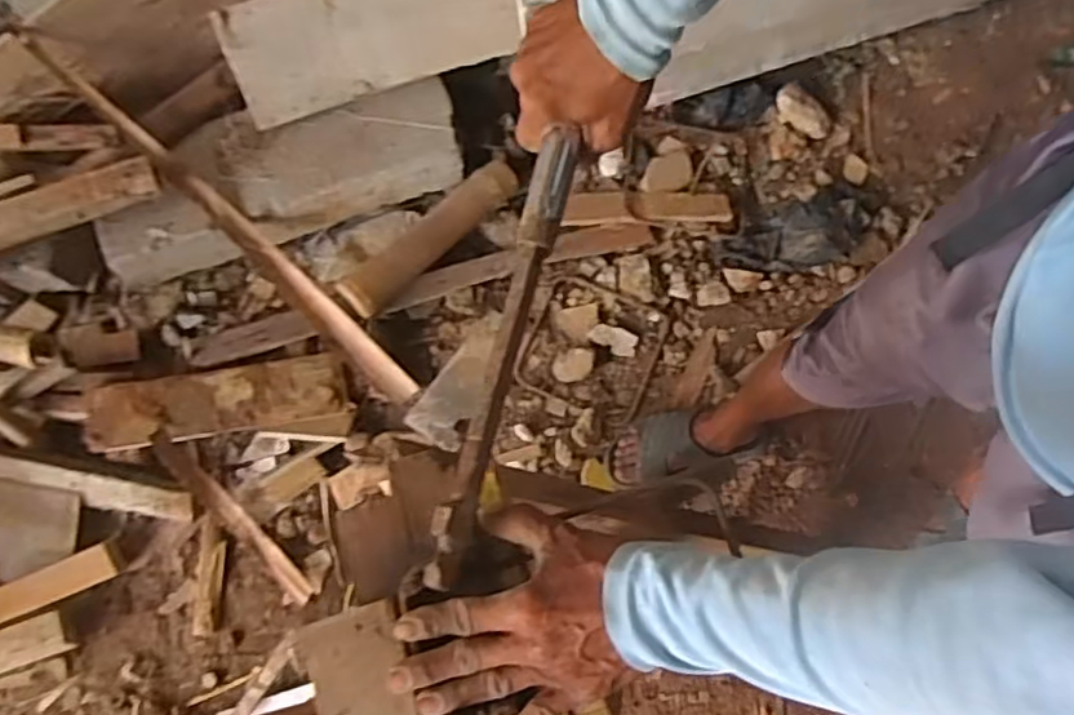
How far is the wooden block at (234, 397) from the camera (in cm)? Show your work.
Edges: (85, 412), (348, 394)
Real size ≈ 41.9 cm
Size in the image = √((348 − 85)² + (412 − 394)²) = 264 px
Focal length ≈ 810 px
Distance from the camera = focal length × real size / size in the image = 810 × 41.9 / 264 = 128.6 cm
